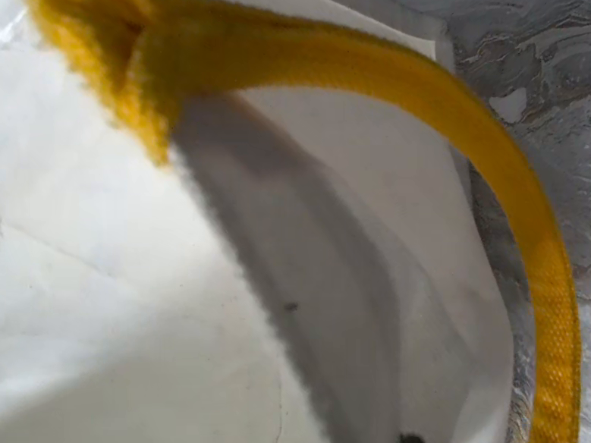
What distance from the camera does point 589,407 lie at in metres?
0.231

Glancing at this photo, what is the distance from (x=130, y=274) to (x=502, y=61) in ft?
0.750

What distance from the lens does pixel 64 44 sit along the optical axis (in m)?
0.074

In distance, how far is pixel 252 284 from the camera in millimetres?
79

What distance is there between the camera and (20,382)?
0.310 m

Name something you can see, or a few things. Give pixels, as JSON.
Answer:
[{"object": "yellow handle", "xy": [550, 284]}]

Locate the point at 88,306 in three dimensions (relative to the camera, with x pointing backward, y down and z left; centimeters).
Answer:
(-29.8, 4.0, 10.3)

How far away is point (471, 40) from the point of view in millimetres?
279

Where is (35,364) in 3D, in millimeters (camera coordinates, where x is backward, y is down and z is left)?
(-307, 68, 131)

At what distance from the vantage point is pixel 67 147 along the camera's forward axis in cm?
23.9

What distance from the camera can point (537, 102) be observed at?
0.254 metres

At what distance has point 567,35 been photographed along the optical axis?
0.803 ft
